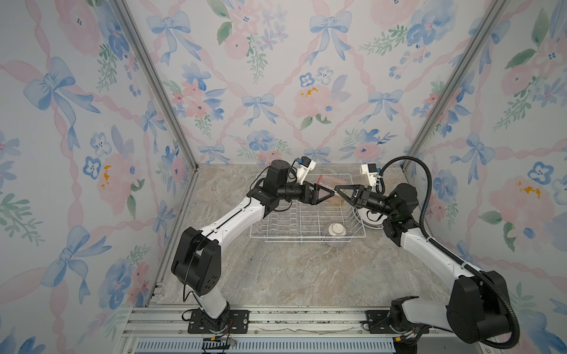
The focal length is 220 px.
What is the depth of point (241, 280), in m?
0.847
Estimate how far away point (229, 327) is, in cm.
74.0
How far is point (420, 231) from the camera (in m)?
0.574
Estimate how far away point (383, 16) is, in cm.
75.2
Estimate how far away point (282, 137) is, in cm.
112.7
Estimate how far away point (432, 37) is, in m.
0.787
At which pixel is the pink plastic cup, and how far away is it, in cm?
(328, 181), 116.6 cm
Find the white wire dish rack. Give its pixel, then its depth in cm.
(335, 215), 102.7 cm
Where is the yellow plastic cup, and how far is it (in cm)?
(340, 202), 70.9 cm
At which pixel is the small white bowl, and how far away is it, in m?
(335, 229), 0.902 m
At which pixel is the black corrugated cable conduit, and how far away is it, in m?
(467, 266), 0.455 m
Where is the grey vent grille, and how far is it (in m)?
(158, 345), 0.717 m
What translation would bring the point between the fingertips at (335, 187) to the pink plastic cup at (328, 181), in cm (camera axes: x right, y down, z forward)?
6.2, -3.3, 44.8
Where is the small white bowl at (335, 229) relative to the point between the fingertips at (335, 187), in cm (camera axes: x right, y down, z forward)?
4.3, 17.0, 18.4
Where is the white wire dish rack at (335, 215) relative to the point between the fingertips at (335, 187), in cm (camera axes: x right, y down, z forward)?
6.9, 13.0, 31.0
